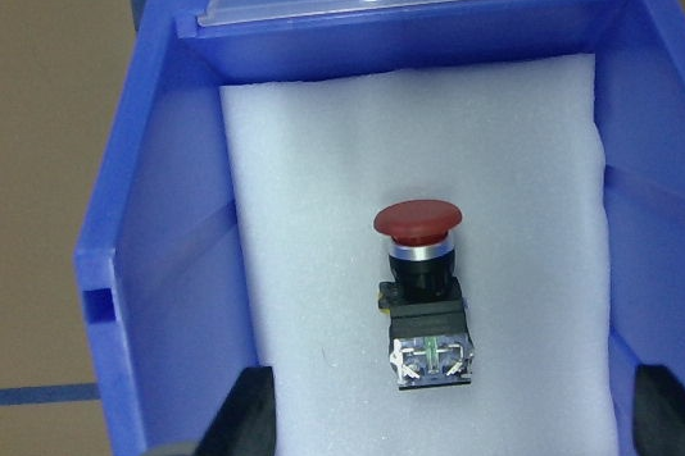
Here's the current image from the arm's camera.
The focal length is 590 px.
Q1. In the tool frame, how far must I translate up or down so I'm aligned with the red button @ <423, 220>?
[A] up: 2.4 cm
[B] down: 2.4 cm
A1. [A] up: 2.4 cm

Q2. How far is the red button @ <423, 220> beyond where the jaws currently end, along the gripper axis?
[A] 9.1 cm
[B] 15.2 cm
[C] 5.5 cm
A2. [A] 9.1 cm

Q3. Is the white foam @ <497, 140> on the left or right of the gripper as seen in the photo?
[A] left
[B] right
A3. [B] right

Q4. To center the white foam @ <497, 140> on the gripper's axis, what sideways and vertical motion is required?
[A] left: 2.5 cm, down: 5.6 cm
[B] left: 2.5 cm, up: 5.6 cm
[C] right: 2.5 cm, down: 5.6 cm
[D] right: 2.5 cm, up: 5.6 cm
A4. [D] right: 2.5 cm, up: 5.6 cm

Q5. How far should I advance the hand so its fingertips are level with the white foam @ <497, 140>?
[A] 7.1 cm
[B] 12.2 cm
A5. [B] 12.2 cm

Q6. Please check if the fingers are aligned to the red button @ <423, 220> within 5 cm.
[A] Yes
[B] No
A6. [A] Yes

